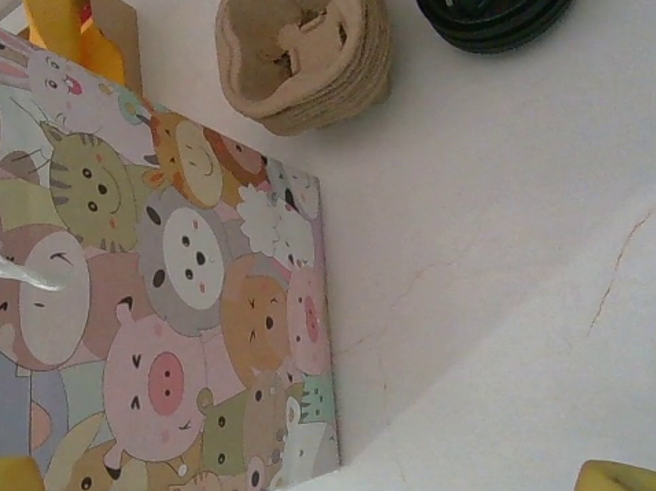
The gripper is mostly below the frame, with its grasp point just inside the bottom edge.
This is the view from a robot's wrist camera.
how much to nudge the hand left or right for the animal-print gift bag located at (x=94, y=274)
left: 7.6 cm
What is the forward (approach-axis) distance from the jaw tips to the animal-print gift bag located at (x=94, y=274)?
approximately 10.5 cm
